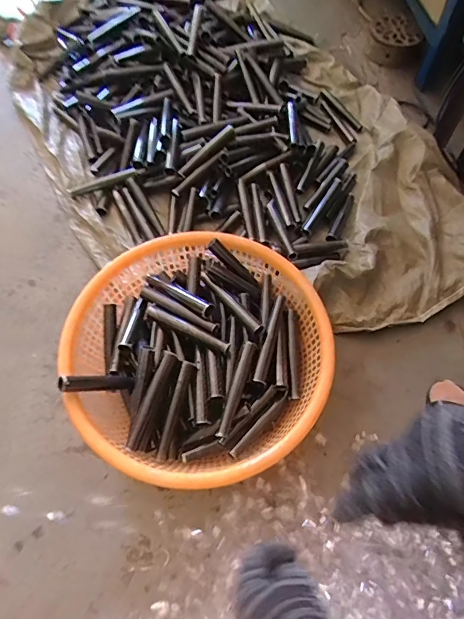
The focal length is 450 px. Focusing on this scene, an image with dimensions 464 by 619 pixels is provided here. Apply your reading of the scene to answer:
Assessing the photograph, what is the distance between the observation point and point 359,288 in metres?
0.831

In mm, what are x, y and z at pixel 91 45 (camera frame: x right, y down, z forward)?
(-323, -607, 1039)

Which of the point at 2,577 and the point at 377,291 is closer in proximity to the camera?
the point at 2,577

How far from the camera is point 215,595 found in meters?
0.621

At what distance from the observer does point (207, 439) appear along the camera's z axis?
2.213 feet

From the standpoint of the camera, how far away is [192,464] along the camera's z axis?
2.202 feet

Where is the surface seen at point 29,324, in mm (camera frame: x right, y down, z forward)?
(-378, 29, 842)

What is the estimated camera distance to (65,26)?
3.890 ft

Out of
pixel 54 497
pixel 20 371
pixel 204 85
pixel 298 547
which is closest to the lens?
pixel 298 547

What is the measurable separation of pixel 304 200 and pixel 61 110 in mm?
615

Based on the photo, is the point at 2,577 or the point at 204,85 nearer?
the point at 2,577

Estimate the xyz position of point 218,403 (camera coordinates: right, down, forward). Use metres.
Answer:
(-0.021, 0.145, 0.694)

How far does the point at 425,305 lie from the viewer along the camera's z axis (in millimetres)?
834

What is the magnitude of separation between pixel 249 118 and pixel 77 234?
0.434 m

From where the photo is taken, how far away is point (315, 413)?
630 millimetres

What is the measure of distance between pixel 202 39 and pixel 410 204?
59.1 centimetres

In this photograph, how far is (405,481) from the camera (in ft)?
0.909

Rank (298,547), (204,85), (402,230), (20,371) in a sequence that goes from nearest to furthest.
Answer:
1. (298,547)
2. (20,371)
3. (402,230)
4. (204,85)

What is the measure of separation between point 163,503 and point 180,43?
3.060ft

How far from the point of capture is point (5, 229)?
933 mm

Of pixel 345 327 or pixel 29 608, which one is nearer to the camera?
pixel 29 608

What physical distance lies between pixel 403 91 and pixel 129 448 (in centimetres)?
99.9

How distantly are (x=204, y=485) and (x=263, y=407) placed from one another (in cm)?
15.3
